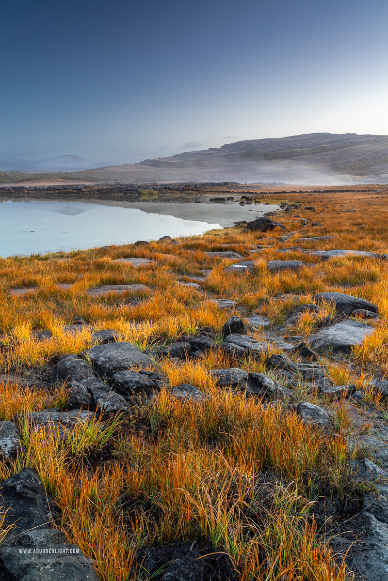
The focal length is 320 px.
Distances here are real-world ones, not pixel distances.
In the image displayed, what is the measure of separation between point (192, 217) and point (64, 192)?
50364mm

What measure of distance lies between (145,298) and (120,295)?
0.59m

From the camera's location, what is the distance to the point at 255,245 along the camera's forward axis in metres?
14.4

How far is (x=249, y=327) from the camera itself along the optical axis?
509cm

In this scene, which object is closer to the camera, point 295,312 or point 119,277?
point 295,312

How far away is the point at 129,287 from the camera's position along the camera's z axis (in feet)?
24.4

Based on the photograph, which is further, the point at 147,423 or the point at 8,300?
the point at 8,300

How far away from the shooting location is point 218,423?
2438mm

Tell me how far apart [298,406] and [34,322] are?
13.8ft

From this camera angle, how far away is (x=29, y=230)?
22.4m

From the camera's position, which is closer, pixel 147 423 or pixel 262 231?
pixel 147 423

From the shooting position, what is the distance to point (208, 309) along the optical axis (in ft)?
18.4

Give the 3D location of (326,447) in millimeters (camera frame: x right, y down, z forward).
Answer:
(874, 1041, 2092)

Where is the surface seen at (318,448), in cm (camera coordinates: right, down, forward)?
(80, 101, 203)

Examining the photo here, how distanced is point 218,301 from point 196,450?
4.32 metres

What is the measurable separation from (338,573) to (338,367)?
2225 mm

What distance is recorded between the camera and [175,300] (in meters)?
6.04

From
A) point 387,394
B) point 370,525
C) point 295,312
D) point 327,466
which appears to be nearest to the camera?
point 370,525

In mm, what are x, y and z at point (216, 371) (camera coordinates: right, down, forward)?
(227, 834, 3248)

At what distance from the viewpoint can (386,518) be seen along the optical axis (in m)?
1.65

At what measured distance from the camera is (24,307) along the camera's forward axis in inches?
229

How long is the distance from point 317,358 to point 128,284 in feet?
17.6

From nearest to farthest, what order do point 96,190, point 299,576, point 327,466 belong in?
1. point 299,576
2. point 327,466
3. point 96,190
